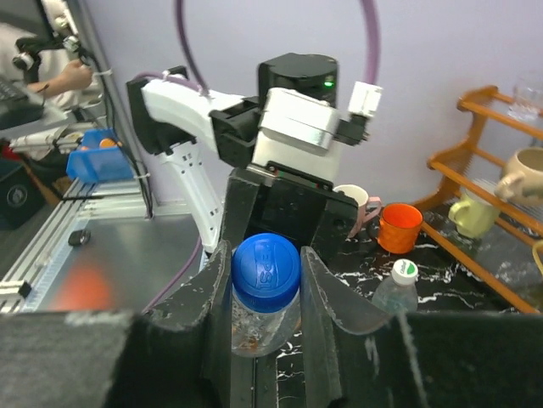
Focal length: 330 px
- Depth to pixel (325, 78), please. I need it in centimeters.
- Approximately 24.9 cm.
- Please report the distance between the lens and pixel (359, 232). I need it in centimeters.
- 81.5 cm from the camera.
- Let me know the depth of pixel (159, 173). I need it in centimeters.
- It's about 87.7 cm away.
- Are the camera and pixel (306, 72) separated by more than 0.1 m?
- yes
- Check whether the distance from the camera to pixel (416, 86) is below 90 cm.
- yes
